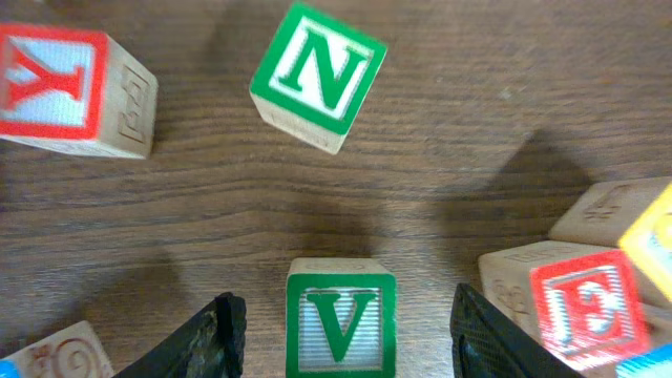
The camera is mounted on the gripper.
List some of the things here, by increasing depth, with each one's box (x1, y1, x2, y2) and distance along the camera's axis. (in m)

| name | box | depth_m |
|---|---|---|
| wooden toy block | [0, 24, 158, 159] | 0.091 |
| wooden toy block | [286, 258, 397, 378] | 0.092 |
| wooden toy block | [250, 3, 386, 154] | 0.095 |
| red letter block | [530, 250, 649, 370] | 0.097 |
| wooden toy block | [479, 240, 662, 370] | 0.108 |
| wooden toy block | [549, 177, 672, 248] | 0.111 |

